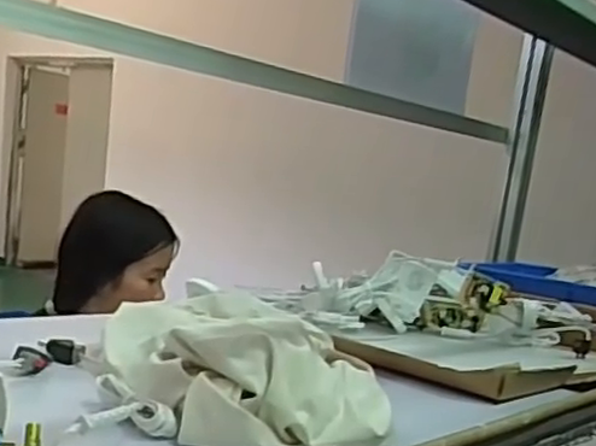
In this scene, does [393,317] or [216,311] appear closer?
[216,311]

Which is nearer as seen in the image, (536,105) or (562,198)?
(536,105)

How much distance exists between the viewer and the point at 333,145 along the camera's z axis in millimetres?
2274

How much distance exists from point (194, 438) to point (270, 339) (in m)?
0.076

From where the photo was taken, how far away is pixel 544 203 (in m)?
1.715

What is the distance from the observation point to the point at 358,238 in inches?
83.66

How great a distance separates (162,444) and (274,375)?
0.075m

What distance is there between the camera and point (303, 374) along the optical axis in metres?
0.484

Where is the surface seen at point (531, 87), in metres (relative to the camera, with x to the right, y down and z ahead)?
(0.401, -0.229, 1.398)

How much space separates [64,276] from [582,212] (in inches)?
39.62

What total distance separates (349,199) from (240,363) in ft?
5.699

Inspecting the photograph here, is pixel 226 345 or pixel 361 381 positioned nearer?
pixel 226 345

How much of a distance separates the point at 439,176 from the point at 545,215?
0.293 metres

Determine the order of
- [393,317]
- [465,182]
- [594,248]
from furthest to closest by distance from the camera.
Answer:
[465,182] > [594,248] > [393,317]

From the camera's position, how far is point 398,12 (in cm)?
112.6

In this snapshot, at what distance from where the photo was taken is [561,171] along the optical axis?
5.514ft

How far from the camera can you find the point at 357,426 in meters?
0.475

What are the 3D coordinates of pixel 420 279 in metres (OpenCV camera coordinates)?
(0.127, 0.059, 0.825)

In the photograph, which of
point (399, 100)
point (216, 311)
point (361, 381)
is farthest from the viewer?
point (399, 100)

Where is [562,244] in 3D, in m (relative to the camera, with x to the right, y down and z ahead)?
(0.552, 0.045, 1.656)

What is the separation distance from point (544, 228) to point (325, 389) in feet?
4.319

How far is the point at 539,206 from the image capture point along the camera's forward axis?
5.663 feet

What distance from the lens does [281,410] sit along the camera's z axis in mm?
451
